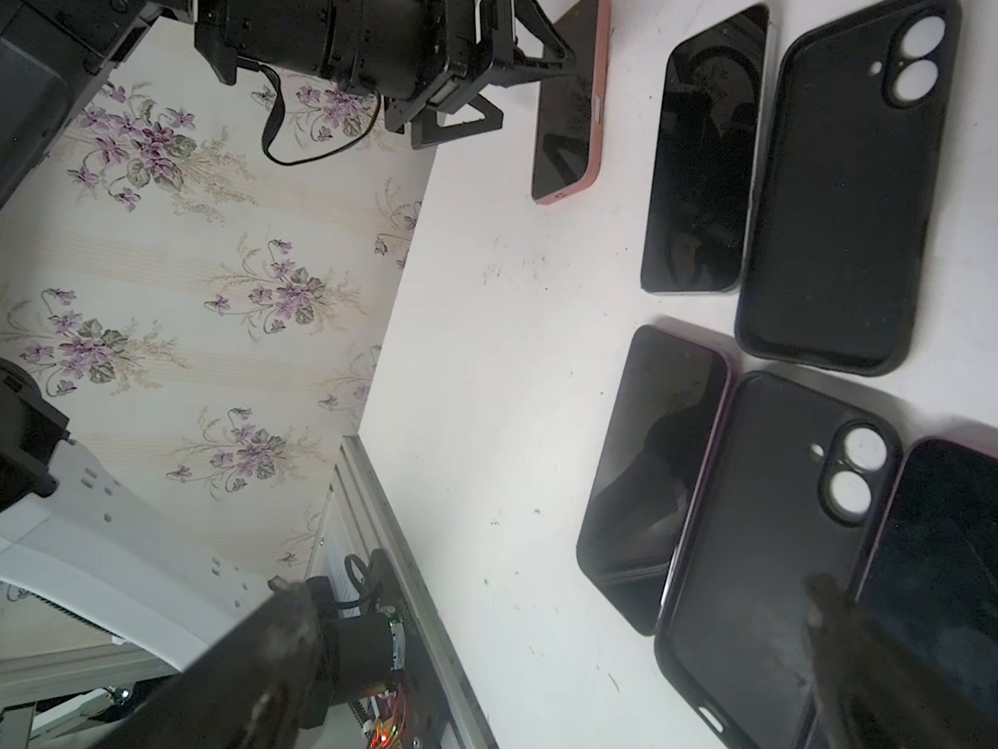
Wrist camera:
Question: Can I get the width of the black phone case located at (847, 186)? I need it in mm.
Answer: Roughly 73 millimetres.

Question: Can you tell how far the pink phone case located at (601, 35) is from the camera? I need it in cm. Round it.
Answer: Roughly 38 centimetres.

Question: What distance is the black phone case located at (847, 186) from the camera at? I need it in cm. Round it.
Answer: Roughly 23 centimetres.

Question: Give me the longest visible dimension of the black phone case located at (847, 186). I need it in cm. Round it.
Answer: Roughly 15 centimetres.

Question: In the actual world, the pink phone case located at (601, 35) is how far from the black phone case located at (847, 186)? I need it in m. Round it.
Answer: Roughly 0.23 metres.

